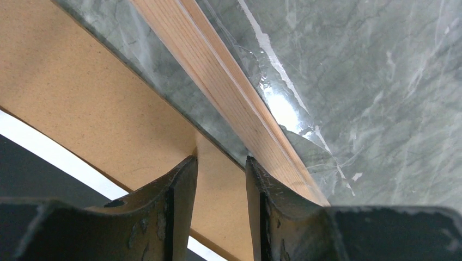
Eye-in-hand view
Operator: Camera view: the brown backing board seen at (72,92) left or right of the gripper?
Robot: Left.
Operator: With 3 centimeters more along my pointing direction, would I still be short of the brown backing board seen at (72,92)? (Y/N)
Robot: N.
